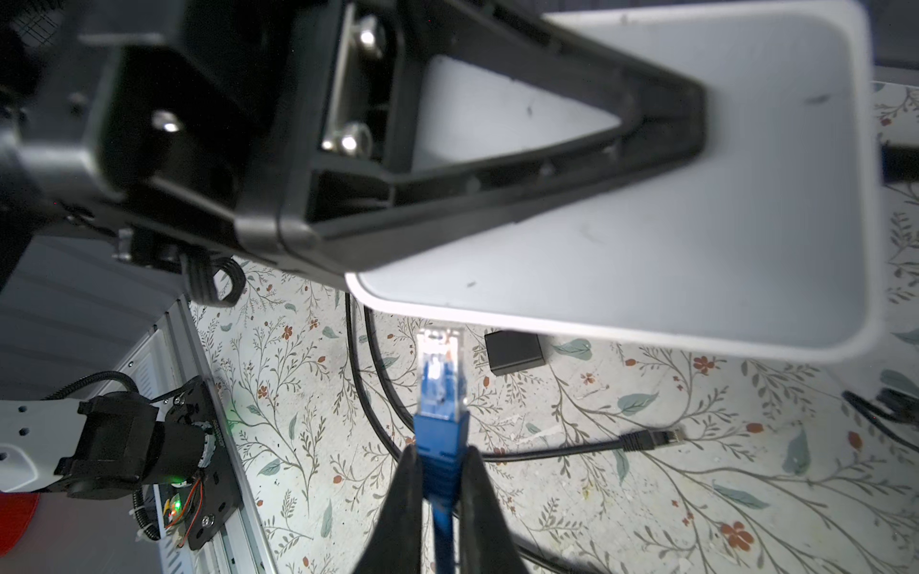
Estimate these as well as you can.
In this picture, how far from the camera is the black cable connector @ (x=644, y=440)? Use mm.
246 mm
